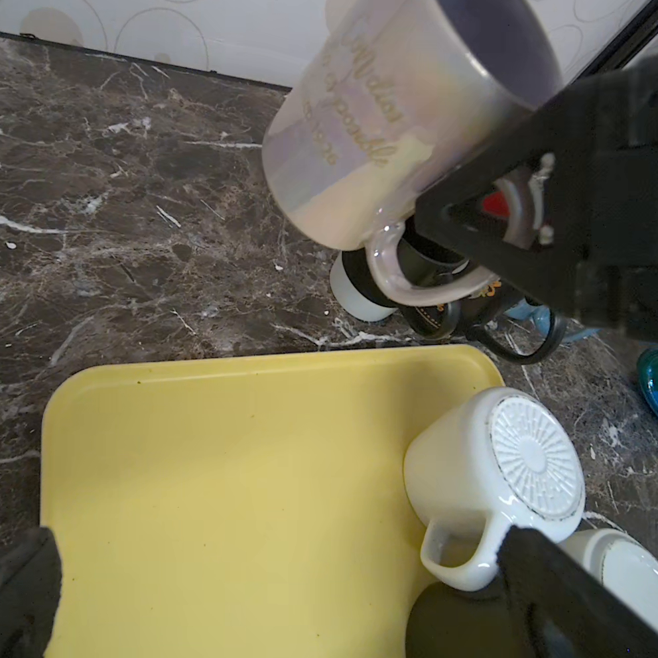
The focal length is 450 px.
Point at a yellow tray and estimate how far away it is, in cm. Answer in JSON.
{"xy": [233, 522], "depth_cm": 28.1}
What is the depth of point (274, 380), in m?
0.339
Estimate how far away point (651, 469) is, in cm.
45.9
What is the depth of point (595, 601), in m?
0.071
